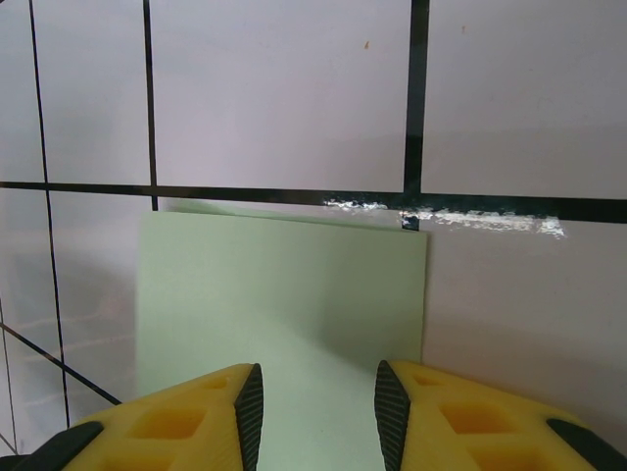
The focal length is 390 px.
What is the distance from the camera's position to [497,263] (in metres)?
0.076

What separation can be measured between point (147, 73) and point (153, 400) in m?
0.115

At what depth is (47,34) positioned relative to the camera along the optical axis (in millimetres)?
180

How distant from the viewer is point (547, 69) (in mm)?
67

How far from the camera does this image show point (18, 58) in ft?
0.669

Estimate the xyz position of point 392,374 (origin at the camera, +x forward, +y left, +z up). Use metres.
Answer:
(0.083, -0.017, -0.029)

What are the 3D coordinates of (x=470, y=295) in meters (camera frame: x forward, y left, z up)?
(0.080, -0.033, -0.012)

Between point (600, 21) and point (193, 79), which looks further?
point (193, 79)

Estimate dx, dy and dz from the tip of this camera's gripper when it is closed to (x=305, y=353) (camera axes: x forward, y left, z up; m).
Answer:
(0.014, 0.004, 0.003)

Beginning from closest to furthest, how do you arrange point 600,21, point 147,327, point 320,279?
point 600,21, point 320,279, point 147,327

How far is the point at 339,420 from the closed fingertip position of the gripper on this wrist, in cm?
1.8

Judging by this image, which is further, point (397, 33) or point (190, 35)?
point (190, 35)

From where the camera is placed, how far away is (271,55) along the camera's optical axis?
0.338 feet

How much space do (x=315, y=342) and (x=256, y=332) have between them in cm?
2.3

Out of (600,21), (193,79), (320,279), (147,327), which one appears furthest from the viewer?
(147,327)

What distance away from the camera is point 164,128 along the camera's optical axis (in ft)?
0.442

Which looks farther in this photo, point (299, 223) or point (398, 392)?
point (299, 223)

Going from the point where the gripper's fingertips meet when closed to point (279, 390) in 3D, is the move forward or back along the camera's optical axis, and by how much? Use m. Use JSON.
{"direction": "forward", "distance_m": 0.022}

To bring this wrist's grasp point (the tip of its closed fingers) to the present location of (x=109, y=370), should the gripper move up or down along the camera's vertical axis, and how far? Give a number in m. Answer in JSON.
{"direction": "down", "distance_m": 0.027}

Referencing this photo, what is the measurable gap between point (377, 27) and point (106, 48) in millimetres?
120

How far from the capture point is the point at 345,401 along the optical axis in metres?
0.101

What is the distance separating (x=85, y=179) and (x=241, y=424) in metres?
0.146

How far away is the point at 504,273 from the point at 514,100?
0.033 m

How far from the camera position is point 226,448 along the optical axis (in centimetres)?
6.6

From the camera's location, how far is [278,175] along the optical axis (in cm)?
10.6

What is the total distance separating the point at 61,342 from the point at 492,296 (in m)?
0.228

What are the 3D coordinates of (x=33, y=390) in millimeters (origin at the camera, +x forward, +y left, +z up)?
(250, 182, -98)
